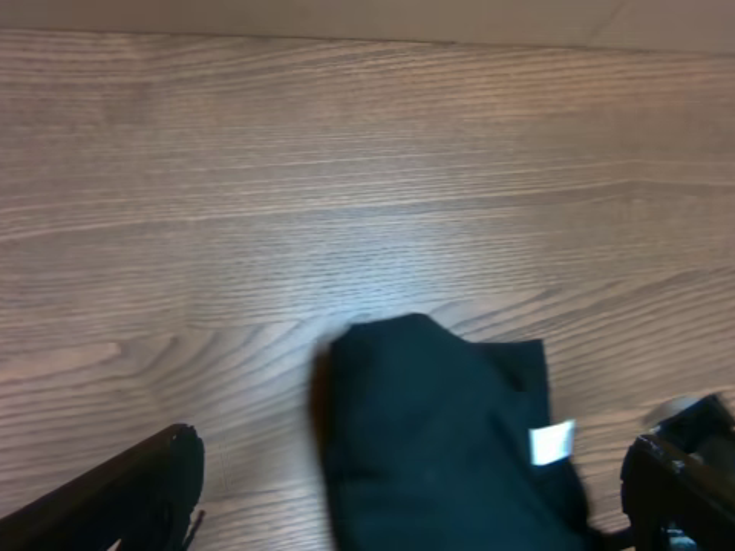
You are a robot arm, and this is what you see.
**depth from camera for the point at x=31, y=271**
It's 15 inches away.

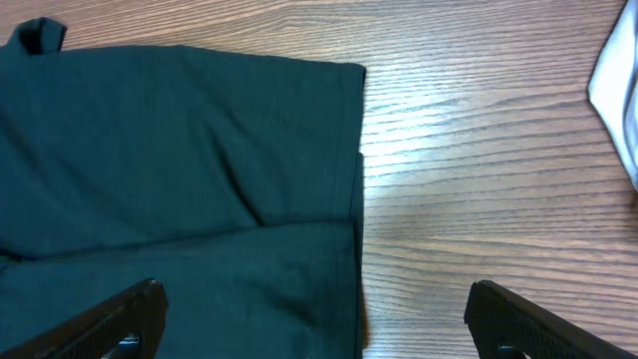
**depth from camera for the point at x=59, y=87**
It's 15 inches away.

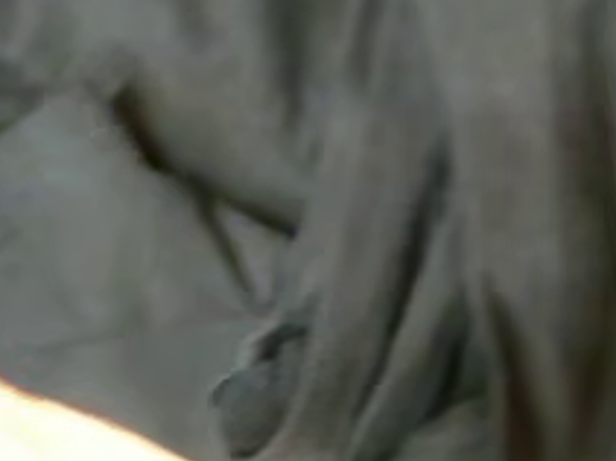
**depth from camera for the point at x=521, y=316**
It's 6 inches away.

